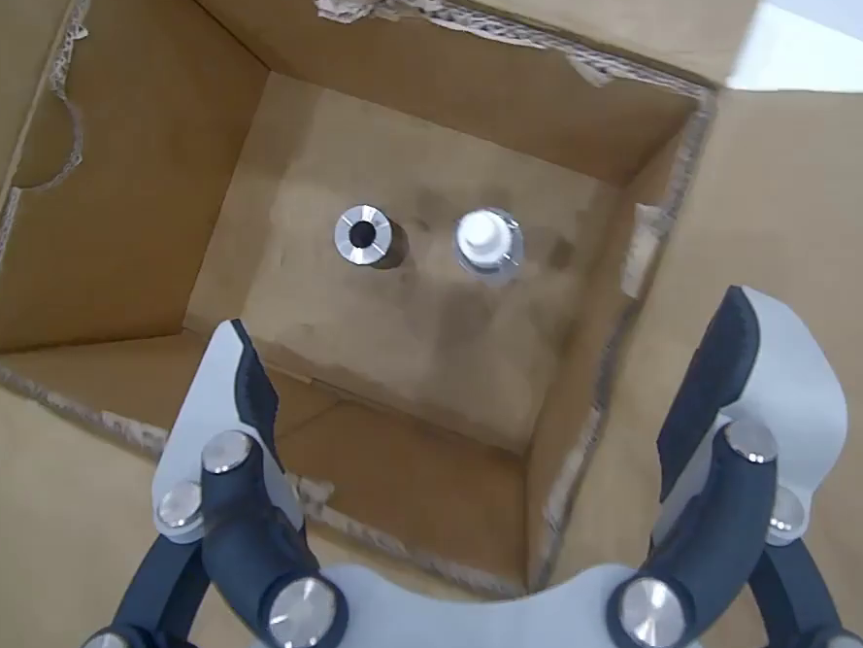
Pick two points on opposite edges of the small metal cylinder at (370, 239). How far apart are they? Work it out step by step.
Actual span ≈ 3.8 cm
Endpoints: (354, 264), (386, 216)
Apparent span = √((386 − 354)² + (264 − 216)²) = 58 px
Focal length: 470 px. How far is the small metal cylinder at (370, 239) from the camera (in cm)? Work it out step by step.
Distance from the camera = focal length × actual span / apparent span = 470 × 3.8 / 58 = 30.8 cm
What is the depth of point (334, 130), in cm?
36.7
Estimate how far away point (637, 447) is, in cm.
18.3
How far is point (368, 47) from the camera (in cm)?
26.3
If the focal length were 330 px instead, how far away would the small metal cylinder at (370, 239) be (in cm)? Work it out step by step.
Distance from the camera = focal length × actual span / apparent span = 330 × 3.8 / 58 = 21.6 cm
